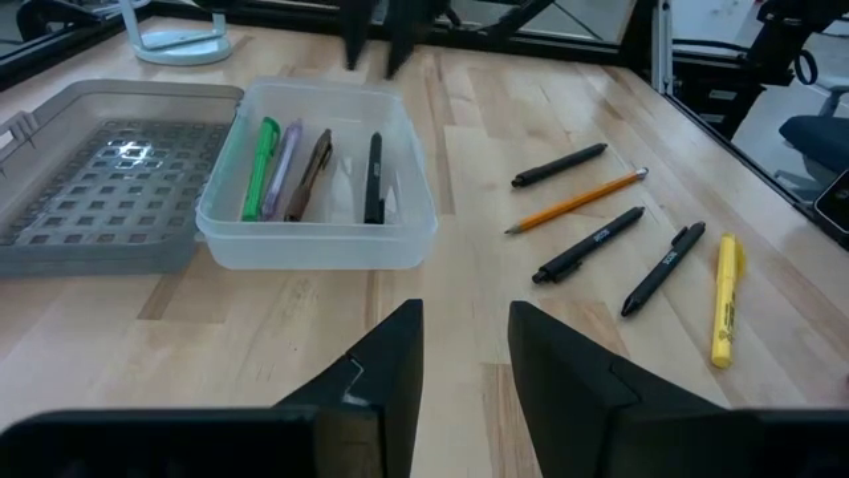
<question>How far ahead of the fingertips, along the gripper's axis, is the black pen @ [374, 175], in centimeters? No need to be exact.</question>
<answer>The black pen @ [374, 175]: 24 centimeters.</answer>
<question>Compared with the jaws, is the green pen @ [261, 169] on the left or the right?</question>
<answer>Left, that's it.</answer>
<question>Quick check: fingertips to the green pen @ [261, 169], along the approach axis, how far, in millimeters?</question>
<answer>About 226 millimeters along the axis.</answer>
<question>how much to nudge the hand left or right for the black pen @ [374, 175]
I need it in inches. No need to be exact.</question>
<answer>Maybe 2 inches to the left.</answer>
